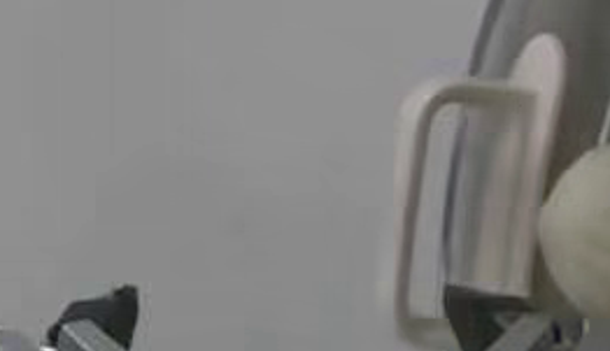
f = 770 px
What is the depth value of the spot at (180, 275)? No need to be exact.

About 23 in.

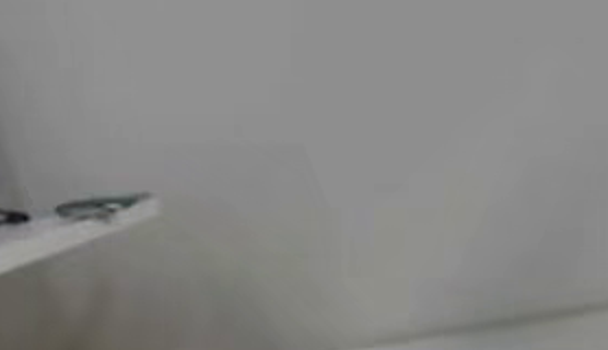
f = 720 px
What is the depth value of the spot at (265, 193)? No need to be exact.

About 32 in.

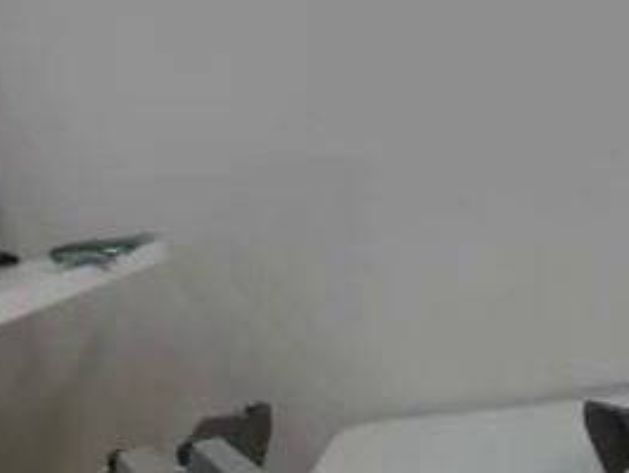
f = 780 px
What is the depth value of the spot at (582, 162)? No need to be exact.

About 26 in.

